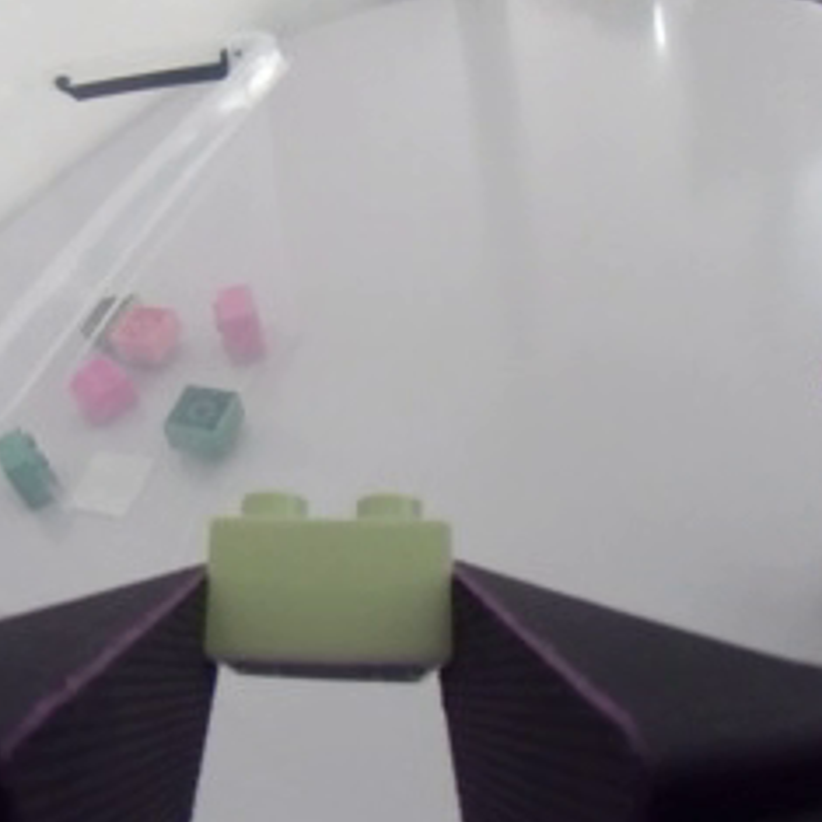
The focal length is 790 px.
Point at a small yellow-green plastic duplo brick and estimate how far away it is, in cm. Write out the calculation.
Location: (330, 585)
Endpoints: (328, 519), (328, 669)
Span in the image = 669 - 519 = 150 px
True span ≈ 2.0 cm
Distance from the camera = focal length * true span / span in the image = 790 * 2.0 / 150 = 10.5 cm
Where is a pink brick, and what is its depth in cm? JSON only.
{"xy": [103, 390], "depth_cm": 29.9}
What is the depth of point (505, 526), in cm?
34.7
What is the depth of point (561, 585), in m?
0.318
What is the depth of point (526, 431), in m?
0.386
